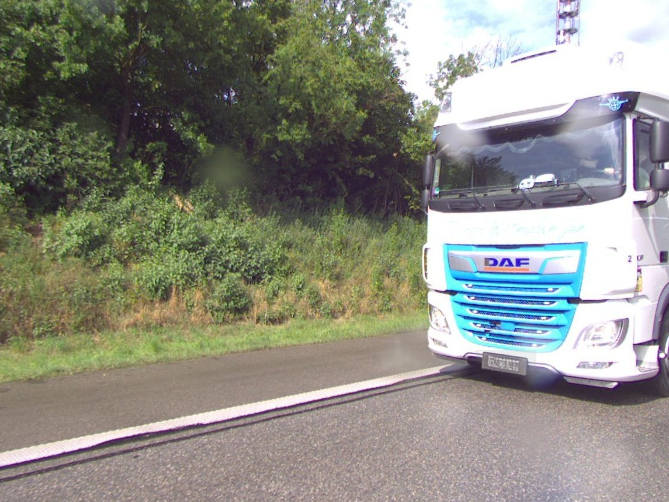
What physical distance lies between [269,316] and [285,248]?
2697 mm

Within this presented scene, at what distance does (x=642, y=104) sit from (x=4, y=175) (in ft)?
40.6

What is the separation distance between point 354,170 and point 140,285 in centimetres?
1359

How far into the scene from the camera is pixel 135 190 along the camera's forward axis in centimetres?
1469

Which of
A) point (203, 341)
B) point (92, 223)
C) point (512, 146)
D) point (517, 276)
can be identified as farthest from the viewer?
point (92, 223)

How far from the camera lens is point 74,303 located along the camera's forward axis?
10.5 m

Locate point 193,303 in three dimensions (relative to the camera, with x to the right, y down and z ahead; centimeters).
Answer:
(-311, 111, 1253)

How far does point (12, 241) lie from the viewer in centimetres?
1157

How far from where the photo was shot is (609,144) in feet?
24.1

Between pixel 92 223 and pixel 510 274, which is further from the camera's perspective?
pixel 92 223

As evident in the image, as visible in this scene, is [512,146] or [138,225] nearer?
[512,146]

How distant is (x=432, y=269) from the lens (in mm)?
7479

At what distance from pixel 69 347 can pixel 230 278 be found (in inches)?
163

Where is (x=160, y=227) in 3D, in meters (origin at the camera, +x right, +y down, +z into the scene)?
(-4.30, -0.55, 13.97)

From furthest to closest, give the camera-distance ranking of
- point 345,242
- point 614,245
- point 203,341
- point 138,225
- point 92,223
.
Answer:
point 345,242, point 138,225, point 92,223, point 203,341, point 614,245

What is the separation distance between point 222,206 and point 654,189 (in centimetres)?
1334

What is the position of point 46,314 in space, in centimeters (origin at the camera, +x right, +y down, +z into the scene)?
(-531, 113, 1028)

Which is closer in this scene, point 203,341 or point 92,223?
point 203,341

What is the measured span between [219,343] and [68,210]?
6.38m

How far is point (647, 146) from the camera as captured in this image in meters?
7.23

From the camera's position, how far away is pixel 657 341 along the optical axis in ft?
21.1

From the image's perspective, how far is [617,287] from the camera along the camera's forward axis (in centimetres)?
603

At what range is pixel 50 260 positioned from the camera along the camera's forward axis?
465 inches
